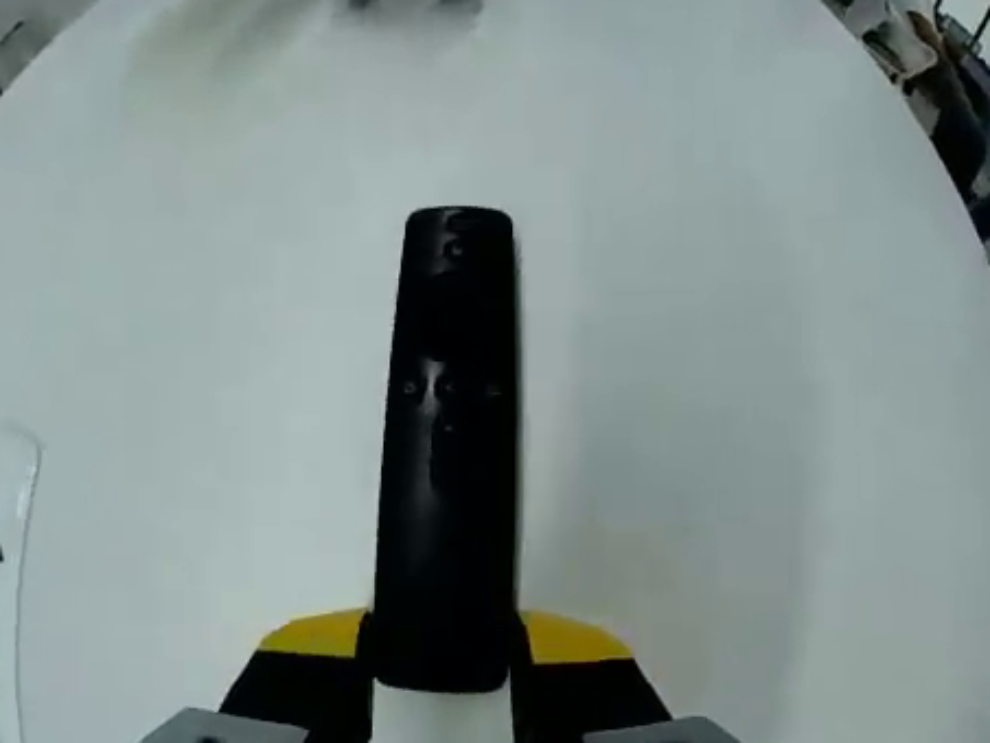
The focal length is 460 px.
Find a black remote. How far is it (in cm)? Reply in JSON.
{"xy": [447, 454], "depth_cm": 11.7}
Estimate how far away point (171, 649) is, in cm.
12.7
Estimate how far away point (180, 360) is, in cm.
16.3
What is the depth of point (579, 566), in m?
0.133
